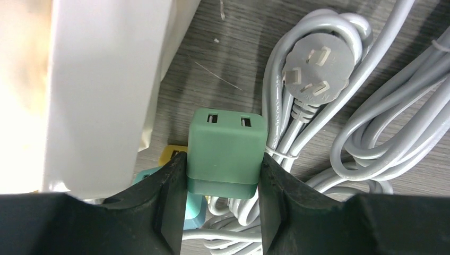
Suppose a lens blur is added that grows stronger with distance from the camera. Which of the green plug at column 227, row 133 or the yellow plug at column 171, row 150 would be more blurred?
=> The yellow plug.
Suppose the yellow plug at column 171, row 150 and the green plug at column 227, row 133 traded spots. Would the yellow plug at column 171, row 150 then be farther from the camera than the green plug at column 227, row 133?
=> No.
